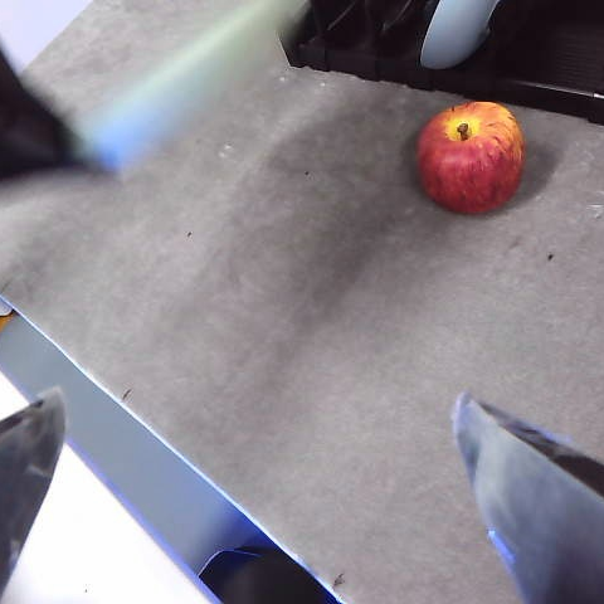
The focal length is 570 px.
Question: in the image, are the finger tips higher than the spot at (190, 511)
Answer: yes

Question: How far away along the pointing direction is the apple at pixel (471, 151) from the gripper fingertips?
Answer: 26.7 centimeters

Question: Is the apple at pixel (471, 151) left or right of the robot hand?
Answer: right

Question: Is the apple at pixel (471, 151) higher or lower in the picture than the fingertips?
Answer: higher

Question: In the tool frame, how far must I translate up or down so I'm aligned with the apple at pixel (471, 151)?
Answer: 2.8 centimeters up

